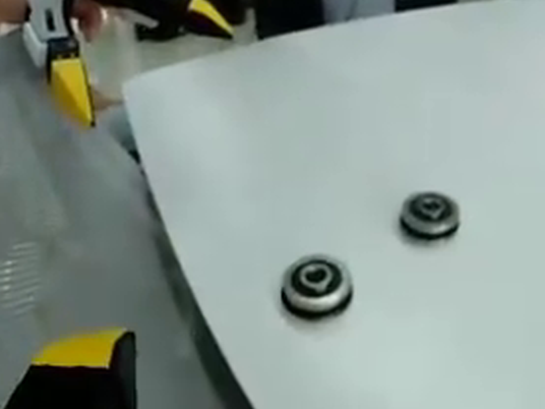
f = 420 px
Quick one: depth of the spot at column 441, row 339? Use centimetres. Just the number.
21.8

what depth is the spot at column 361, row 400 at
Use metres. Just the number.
0.200

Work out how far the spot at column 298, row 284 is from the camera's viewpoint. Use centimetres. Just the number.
24.6

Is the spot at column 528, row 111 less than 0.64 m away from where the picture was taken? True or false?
true

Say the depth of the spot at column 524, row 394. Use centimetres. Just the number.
17.8

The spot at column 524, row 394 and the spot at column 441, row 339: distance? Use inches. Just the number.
2.3

